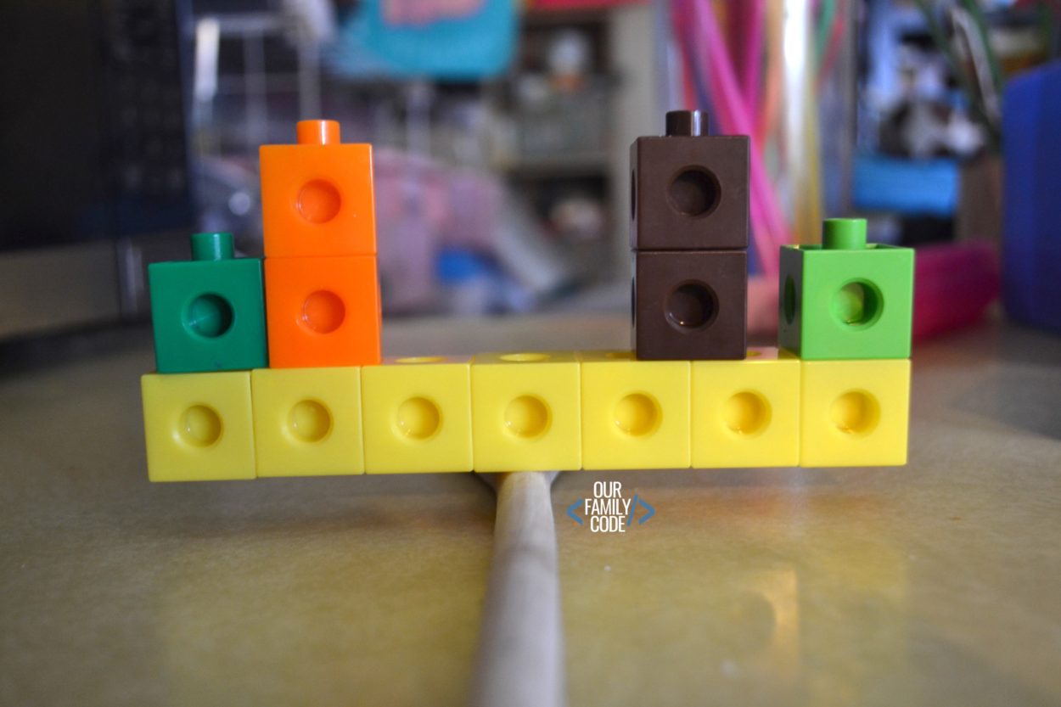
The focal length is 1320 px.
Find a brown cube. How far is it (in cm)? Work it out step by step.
Pixel: (690, 305)
Opposite edges: (633, 316), (747, 293)
Size in pixels = √((747 − 633)² + (316 − 293)²) = 116 px
Real size ≈ 2.0 cm
Depth = focal length × real size ÷ size in pixels = 1320 × 2.0 ÷ 116 = 22.8 cm
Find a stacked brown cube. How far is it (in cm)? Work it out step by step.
Pixel: (690, 242)
Opposite edges: (687, 110), (690, 359)
Size in pixels = √((690 − 687)² + (359 − 110)²) = 249 px
Real size ≈ 4.2 cm
Depth = focal length × real size ÷ size in pixels = 1320 × 4.2 ÷ 249 = 22.3 cm
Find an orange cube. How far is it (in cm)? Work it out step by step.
Pixel: (317, 194)
Opposite edges: (312, 120), (322, 255)
Size in pixels = √((322 − 312)² + (255 − 120)²) = 135 px
Real size ≈ 2.3 cm
Depth = focal length × real size ÷ size in pixels = 1320 × 2.3 ÷ 135 = 22.5 cm
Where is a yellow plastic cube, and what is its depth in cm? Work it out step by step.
Pixel: (525, 412)
Opposite edges: (520, 354), (531, 470)
Size in pixels = √((531 − 520)² + (470 − 354)²) = 117 px
Real size ≈ 2.0 cm
Depth = focal length × real size ÷ size in pixels = 1320 × 2.0 ÷ 117 = 22.6 cm
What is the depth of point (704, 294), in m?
0.23
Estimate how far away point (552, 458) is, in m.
0.23
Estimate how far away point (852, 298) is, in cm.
23.1
